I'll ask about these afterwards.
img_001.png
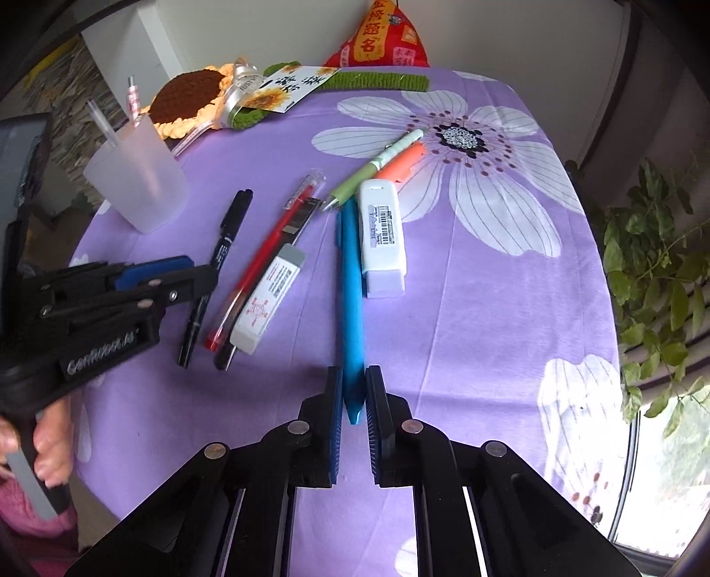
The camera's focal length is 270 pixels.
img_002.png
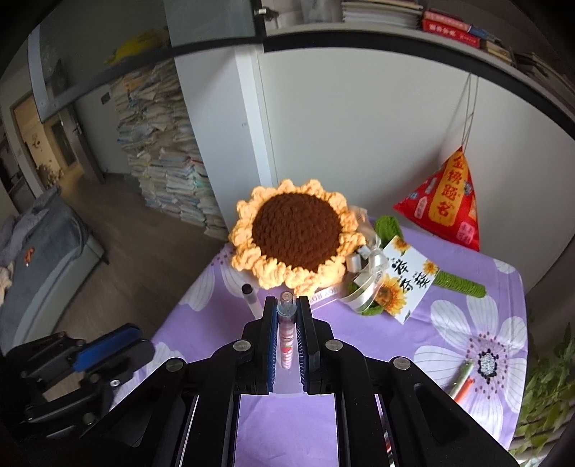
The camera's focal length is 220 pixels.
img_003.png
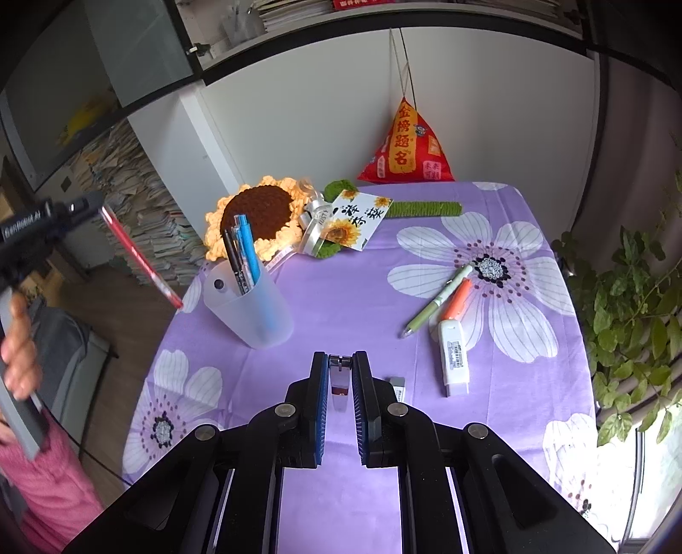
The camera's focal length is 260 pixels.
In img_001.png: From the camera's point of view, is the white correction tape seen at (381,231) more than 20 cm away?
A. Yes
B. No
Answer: B
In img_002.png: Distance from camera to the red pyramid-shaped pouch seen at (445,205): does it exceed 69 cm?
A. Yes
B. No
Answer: B
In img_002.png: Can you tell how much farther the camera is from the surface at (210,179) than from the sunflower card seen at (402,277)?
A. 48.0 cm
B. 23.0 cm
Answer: A
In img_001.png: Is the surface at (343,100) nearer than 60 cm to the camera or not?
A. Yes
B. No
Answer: A
